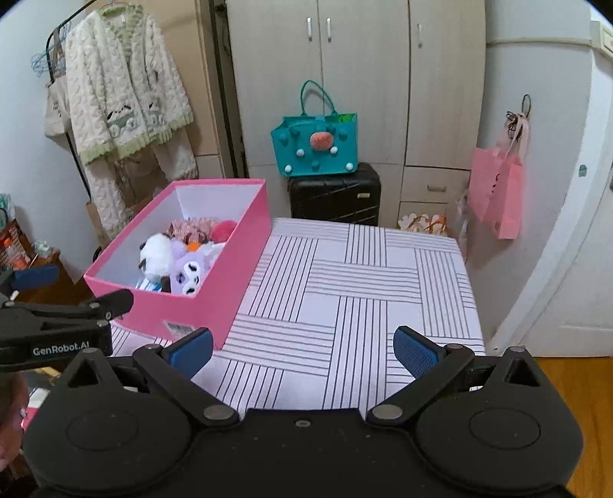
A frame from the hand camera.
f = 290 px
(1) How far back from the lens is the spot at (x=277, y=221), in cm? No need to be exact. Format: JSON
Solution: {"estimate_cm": 59}
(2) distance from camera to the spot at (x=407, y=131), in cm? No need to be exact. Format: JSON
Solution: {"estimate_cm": 107}
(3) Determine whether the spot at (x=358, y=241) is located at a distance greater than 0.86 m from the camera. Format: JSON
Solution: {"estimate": false}
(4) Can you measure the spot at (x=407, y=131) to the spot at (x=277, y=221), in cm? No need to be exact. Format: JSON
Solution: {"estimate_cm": 85}
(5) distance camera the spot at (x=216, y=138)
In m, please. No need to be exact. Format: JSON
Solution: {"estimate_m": 1.26}
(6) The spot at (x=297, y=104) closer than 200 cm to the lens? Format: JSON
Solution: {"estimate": true}
